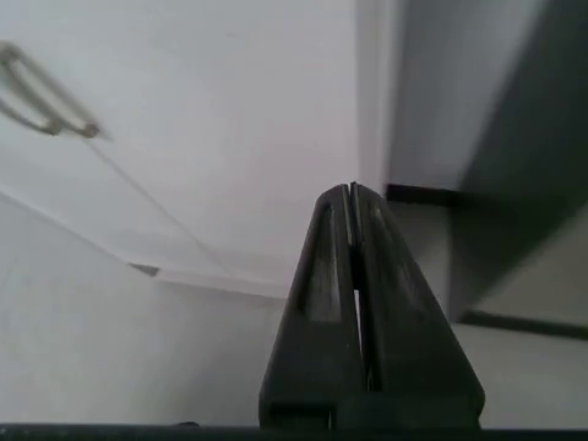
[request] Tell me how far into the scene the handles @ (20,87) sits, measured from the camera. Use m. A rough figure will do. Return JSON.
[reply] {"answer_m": 0.41}
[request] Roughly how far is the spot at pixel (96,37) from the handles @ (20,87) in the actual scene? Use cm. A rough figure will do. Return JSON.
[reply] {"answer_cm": 14}
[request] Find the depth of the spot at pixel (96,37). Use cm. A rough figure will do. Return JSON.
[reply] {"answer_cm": 33}
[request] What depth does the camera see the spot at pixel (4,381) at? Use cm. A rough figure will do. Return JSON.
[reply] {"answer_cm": 105}
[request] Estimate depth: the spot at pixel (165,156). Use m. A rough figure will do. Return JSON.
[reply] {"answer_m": 0.51}
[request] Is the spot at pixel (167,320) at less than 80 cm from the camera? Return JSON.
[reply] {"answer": false}
